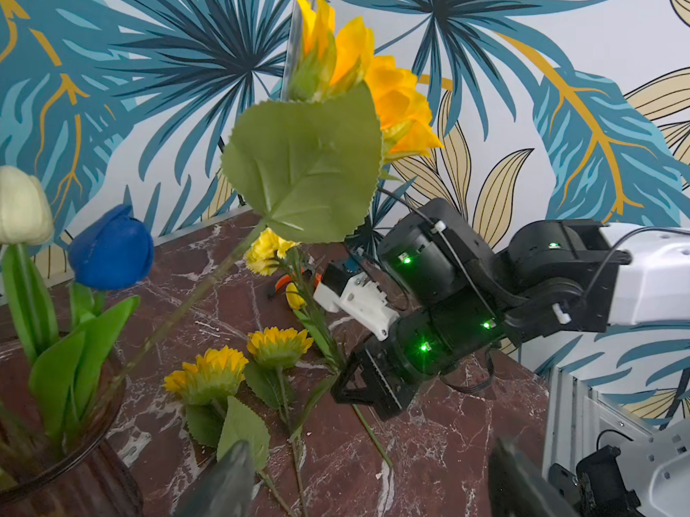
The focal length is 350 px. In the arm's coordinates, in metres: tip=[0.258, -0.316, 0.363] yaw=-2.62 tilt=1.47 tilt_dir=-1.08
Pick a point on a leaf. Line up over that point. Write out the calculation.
Leaf: pixel (303, 152)
Where the gripper would land: below the image
Gap right in the image: about -0.042 m
Gap up in the image: about 0.096 m
Image right, in the arm's axes = (cos(yaw), sin(yaw)) = (cos(-2.62), sin(-2.62)) = (-0.867, -0.498)
Image up, in the arm's axes = (-sin(yaw), cos(yaw)) = (0.498, -0.867)
Move = gap right * image right + gap up * image up = -0.042 * (-0.867, -0.498) + 0.096 * (0.498, -0.867) = (0.084, -0.062) m
New position = tip + move = (0.258, -0.316) + (0.084, -0.062) = (0.342, -0.378) m
Distance to move = sqrt(0.084^2 + (-0.062)^2) = 0.104 m
Lined up to begin with (within 0.02 m)? 0.104 >= 0.02, so no
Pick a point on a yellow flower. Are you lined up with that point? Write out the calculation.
Yellow flower: pixel (209, 379)
Where the gripper would land: below the image
Gap right in the image: about -0.103 m
Gap up in the image: about 0.216 m
Image right, in the arm's axes = (cos(yaw), sin(yaw)) = (cos(-2.62), sin(-2.62)) = (-0.867, -0.498)
Image up, in the arm's axes = (-sin(yaw), cos(yaw)) = (0.498, -0.867)
Move = gap right * image right + gap up * image up = -0.103 * (-0.867, -0.498) + 0.216 * (0.498, -0.867) = (0.197, -0.136) m
New position = tip + move = (0.258, -0.316) + (0.197, -0.136) = (0.455, -0.452) m
Distance to move = sqrt(0.197^2 + (-0.136)^2) = 0.239 m
Lined up (within 0.02 m)? 0.239 >= 0.02, so no
